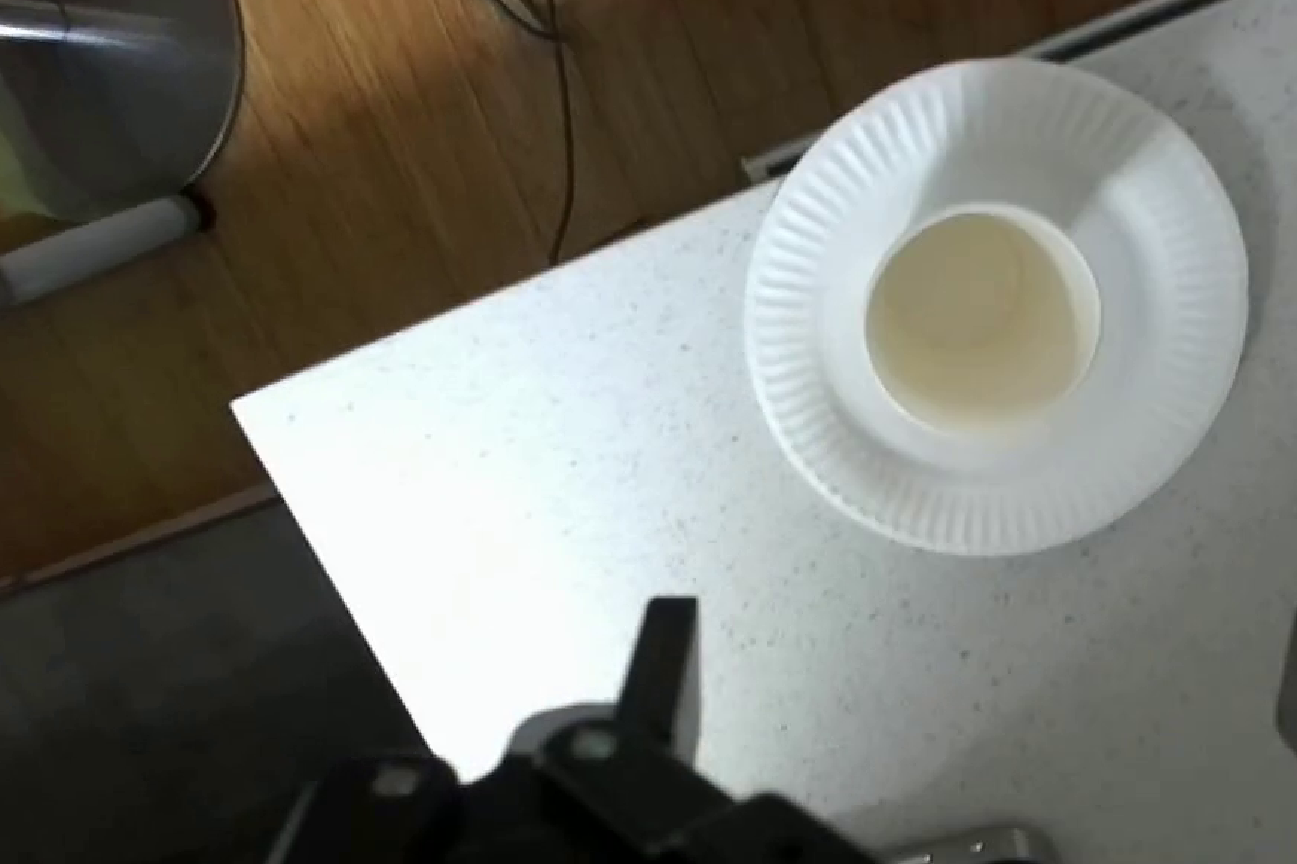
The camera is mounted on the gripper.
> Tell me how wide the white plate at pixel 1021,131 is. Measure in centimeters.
Looks like 22.6 centimeters.
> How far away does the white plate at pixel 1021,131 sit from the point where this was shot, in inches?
Depth: 18.5 inches.
